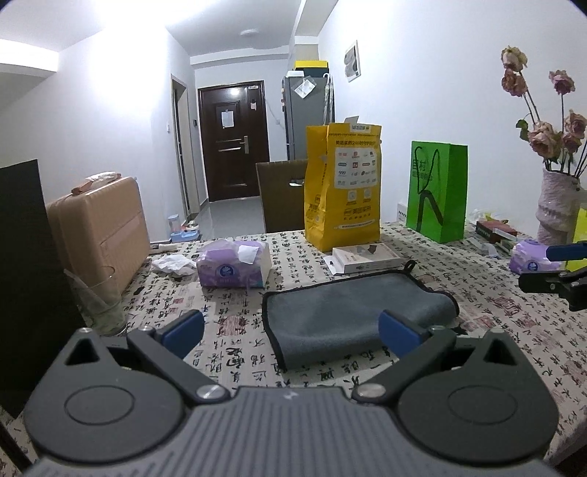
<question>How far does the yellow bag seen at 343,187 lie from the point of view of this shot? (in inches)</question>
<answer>23.8in.</answer>
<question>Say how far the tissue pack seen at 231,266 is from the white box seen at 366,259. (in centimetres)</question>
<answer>28.1cm.</answer>
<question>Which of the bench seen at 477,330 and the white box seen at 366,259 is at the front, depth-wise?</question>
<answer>The bench.</answer>
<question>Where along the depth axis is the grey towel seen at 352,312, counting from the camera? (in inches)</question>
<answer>16.3in.</answer>
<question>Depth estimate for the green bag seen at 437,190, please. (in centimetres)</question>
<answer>65.5cm.</answer>
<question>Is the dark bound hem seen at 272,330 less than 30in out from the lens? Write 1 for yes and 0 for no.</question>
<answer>1</answer>
